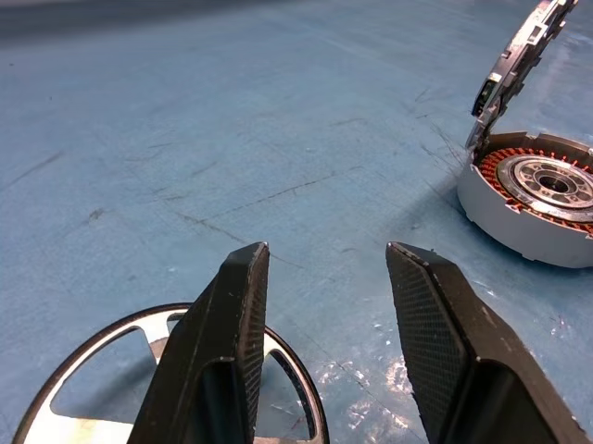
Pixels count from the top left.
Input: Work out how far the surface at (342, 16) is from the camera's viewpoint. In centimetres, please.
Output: roughly 49.5 cm
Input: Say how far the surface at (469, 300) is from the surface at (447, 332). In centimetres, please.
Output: roughly 0.9 cm
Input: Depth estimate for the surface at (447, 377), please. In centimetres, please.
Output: roughly 6.8 cm
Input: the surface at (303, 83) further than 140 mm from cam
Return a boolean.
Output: true
